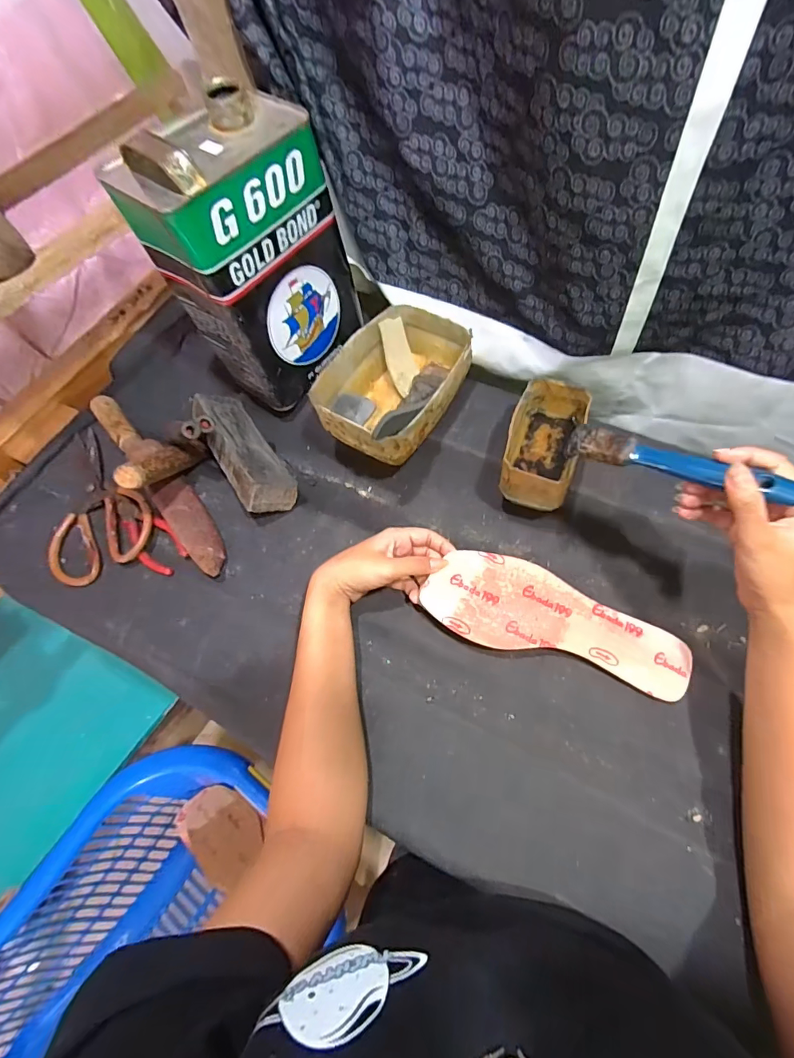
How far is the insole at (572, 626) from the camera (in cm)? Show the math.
Edge pixels: (421, 584), (692, 667)
Actual size ≈ 26.0 cm
Size in pixels = sqrt((692 - 421)^2 + (667 - 584)^2) = 283 px
Focal length ≈ 450 px
Distance = focal length * actual size / size in pixels = 450 * 26.0 / 283 = 41.3 cm
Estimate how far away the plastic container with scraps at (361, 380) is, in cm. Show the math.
Edge pixels: (436, 315), (346, 446)
Actual size ≈ 18.4 cm
Size in pixels = sqrt((436 - 346)^2 + (446 - 315)^2) = 159 px
Distance = focal length * actual size / size in pixels = 450 * 18.4 / 159 = 52.1 cm
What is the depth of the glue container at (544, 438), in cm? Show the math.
Edge pixels: (559, 381), (527, 509)
Actual size ≈ 14.0 cm
Size in pixels = sqrt((559 - 527)^2 + (509 - 381)^2) = 132 px
Distance = focal length * actual size / size in pixels = 450 * 14.0 / 132 = 47.7 cm
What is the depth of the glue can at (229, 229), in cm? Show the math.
Edge pixels: (127, 137), (299, 404)
Actual size ≈ 33.6 cm
Size in pixels = sqrt((299 - 127)^2 + (404 - 137)^2) = 318 px
Distance = focal length * actual size / size in pixels = 450 * 33.6 / 318 = 47.5 cm
